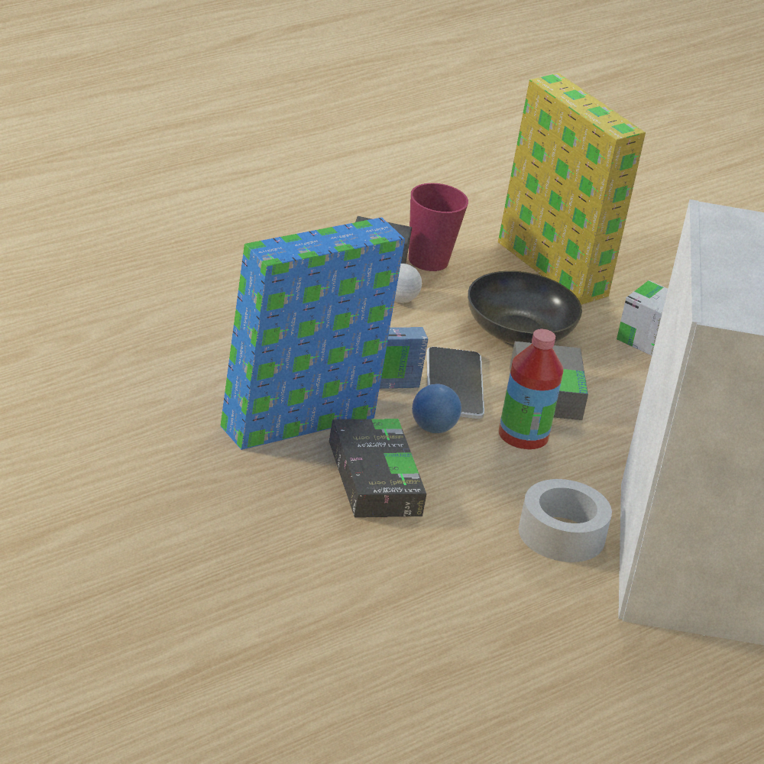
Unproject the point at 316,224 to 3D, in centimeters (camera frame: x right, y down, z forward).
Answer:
(-9.9, -23.8, 393.6)

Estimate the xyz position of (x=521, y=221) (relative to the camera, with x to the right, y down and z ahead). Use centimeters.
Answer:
(21.0, -24.1, 391.2)

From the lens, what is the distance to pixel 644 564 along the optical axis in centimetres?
318.7

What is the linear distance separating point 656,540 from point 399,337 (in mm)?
558

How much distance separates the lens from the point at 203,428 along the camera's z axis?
345.2 cm

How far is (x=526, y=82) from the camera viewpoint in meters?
4.43

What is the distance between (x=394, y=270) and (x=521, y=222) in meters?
0.56

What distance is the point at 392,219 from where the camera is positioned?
13.065ft

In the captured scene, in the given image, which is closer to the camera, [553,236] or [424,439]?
[424,439]

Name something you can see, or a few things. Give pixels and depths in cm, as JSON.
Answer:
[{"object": "box", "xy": [377, 467], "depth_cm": 336.9}]

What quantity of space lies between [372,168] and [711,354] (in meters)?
1.20

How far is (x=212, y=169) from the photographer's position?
403.0 centimetres

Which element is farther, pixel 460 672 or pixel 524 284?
pixel 524 284

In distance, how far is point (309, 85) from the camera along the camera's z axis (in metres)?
4.31

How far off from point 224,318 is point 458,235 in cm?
46.4

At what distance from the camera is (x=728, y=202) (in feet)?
13.72

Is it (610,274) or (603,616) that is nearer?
(603,616)

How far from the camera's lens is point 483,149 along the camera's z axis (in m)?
4.21
